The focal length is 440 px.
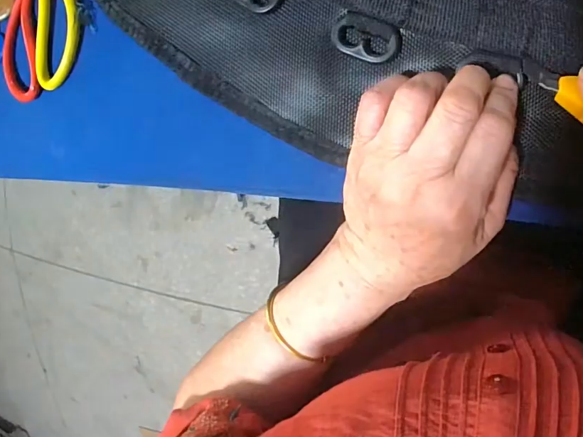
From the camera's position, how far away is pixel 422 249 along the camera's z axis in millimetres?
222

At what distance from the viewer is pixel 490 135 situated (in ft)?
0.62

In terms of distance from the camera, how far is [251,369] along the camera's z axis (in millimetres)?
302

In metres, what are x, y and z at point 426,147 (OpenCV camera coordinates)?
(0.063, -0.034, 0.198)

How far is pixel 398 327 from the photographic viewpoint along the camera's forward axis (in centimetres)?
31.8

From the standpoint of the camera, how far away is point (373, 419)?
0.637ft

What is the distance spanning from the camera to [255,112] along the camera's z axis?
27.2 centimetres

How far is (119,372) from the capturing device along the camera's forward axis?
142.5cm

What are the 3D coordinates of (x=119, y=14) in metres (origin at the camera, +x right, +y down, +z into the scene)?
(-0.139, -0.149, 0.283)

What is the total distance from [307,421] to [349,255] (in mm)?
103

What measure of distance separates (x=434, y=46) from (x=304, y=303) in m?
0.18

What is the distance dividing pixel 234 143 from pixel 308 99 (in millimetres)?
56

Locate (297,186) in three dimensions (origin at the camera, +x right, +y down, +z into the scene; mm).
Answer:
(4, -20, 277)

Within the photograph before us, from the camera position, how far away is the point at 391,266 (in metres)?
0.24

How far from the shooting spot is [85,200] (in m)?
1.26
